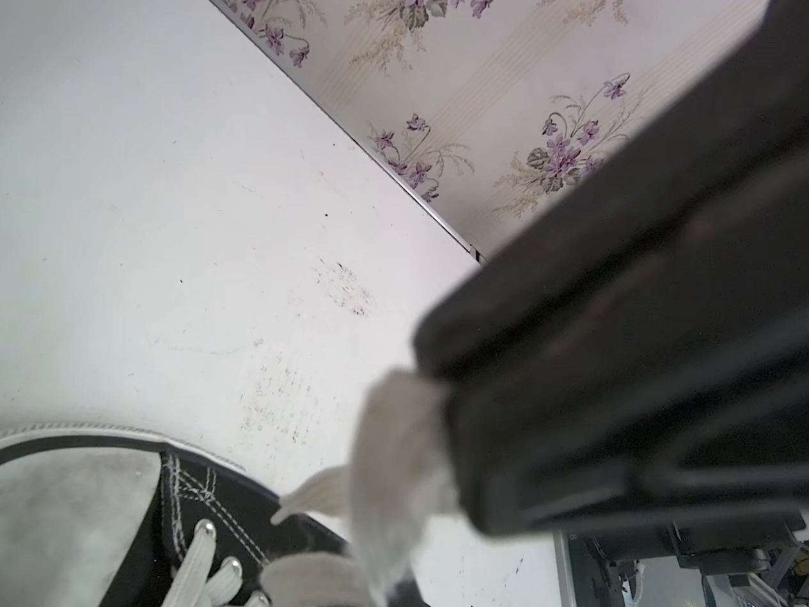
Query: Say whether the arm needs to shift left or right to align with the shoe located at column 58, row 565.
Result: Left.
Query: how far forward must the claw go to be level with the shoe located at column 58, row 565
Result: 0.014 m.
